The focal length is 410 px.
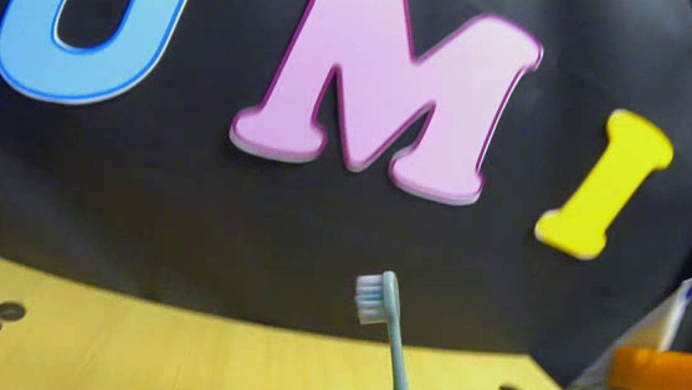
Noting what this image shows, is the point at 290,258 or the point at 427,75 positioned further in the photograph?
the point at 290,258

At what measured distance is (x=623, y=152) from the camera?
1.711 ft

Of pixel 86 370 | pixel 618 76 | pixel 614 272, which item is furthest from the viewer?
pixel 614 272

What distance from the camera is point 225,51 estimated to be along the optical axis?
1.399ft

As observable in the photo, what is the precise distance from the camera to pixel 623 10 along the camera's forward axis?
44.4cm

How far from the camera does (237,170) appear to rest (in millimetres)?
492

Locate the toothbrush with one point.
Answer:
(393,362)

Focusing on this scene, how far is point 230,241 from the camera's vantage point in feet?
1.756

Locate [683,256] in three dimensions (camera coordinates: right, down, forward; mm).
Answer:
(718, 123, 616)

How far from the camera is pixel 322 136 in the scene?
48.4cm

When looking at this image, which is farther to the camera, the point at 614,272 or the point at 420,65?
the point at 614,272

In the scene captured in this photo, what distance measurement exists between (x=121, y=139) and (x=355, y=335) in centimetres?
50.1

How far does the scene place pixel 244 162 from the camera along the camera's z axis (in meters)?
0.489

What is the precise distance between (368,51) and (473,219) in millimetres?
302

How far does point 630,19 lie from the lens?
1.473 ft

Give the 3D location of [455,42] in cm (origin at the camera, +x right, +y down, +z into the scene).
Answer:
(12.9, -22.2, 45.5)

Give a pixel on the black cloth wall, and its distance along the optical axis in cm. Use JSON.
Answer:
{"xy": [167, 200], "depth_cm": 49.7}

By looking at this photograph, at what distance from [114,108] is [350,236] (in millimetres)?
375

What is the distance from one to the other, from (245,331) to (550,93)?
0.622m
